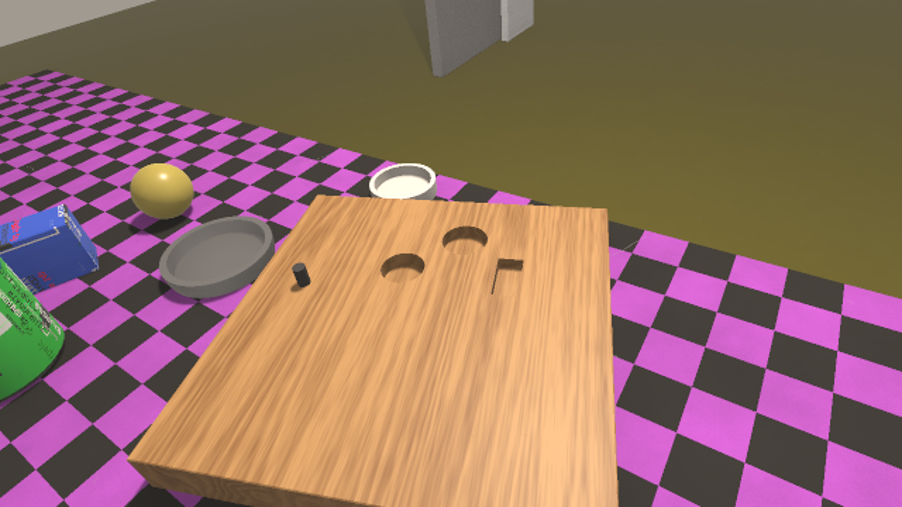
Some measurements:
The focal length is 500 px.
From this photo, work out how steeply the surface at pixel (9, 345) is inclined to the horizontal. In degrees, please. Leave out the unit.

90

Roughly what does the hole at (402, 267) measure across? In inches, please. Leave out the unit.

1.0

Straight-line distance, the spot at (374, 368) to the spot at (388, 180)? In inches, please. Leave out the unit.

8.0

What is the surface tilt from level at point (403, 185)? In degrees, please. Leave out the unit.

0

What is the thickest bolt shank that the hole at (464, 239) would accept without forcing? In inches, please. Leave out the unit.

1.1

